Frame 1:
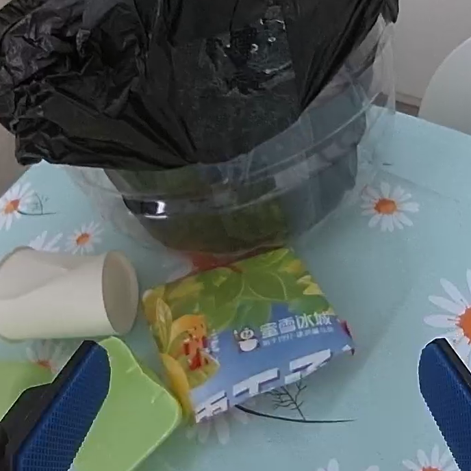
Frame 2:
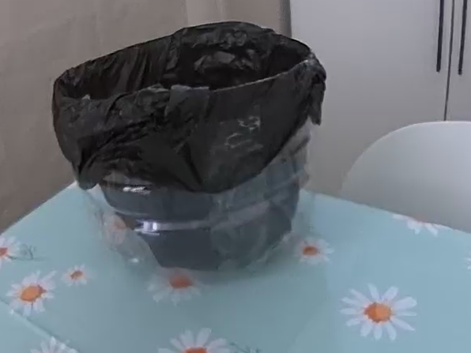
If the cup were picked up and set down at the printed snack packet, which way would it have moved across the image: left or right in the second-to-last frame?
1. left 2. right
2
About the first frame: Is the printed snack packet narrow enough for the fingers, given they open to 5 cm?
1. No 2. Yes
1
